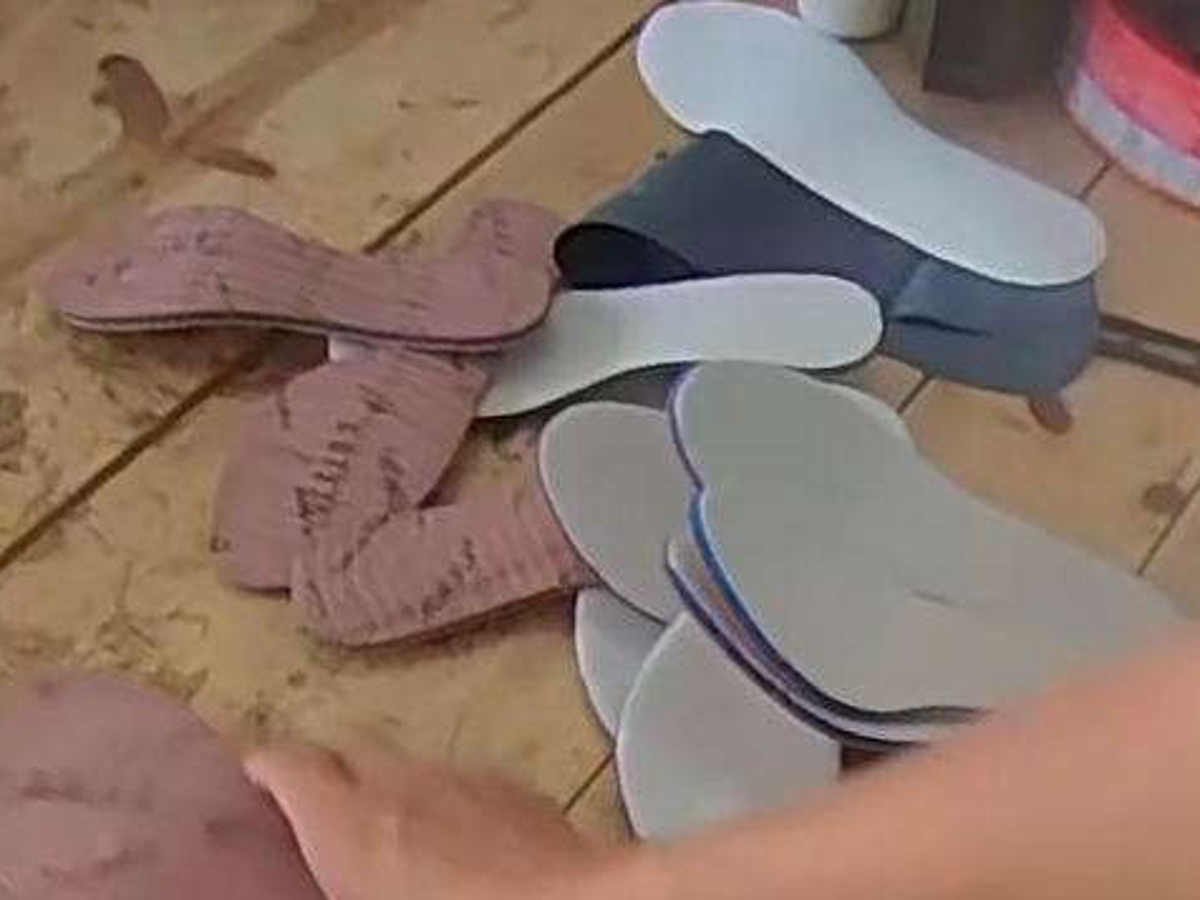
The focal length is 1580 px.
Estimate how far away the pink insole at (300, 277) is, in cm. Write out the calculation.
Edge pixels: (51, 277), (556, 277)
Actual size ≈ 21.8 cm
Size in the image = 556 - 51 = 505 px
Depth = focal length · actual size / size in the image = 1580 · 21.8 / 505 = 68.2 cm
